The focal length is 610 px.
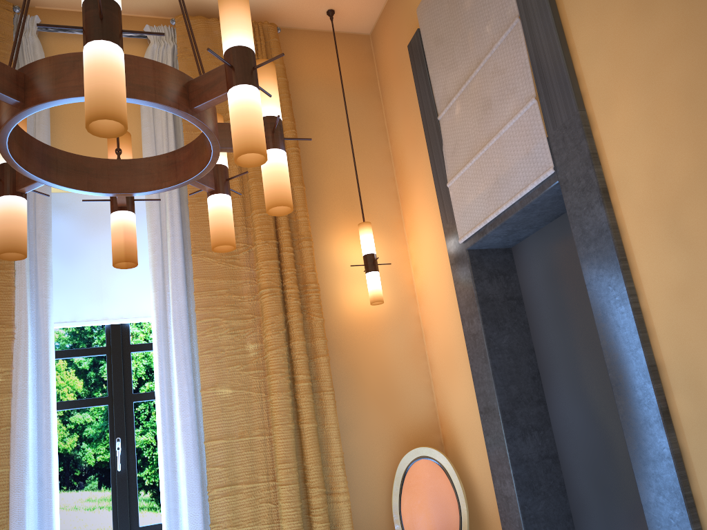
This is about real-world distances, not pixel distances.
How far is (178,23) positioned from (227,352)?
7.21 ft

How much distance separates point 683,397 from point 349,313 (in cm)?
218

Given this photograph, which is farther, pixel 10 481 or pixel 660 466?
pixel 10 481

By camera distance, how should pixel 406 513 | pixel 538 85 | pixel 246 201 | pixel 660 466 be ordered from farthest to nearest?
pixel 246 201 > pixel 406 513 > pixel 538 85 > pixel 660 466

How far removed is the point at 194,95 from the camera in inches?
67.0

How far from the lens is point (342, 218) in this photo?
13.6ft

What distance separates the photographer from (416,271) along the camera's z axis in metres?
4.11

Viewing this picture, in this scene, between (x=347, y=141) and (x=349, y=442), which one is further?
(x=347, y=141)

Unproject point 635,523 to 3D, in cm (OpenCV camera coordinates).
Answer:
(124, 108, 269)

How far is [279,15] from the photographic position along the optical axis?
434 cm

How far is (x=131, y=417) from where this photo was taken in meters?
3.61

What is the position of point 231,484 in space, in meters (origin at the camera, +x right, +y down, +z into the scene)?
(-0.66, 1.11, 3.30)

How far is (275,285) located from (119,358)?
1036 mm

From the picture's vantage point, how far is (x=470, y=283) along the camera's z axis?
337cm

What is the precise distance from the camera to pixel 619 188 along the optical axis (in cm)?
234

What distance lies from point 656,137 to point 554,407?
1.56 metres

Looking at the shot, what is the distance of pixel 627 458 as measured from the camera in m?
2.72

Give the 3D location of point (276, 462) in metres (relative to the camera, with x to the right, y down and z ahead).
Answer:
(-0.42, 1.01, 3.37)

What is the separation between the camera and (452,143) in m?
3.47

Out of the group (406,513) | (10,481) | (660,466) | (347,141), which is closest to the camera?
(660,466)

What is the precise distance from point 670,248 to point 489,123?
49.1 inches

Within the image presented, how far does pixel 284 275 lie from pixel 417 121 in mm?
1336

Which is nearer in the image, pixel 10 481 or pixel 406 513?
pixel 10 481
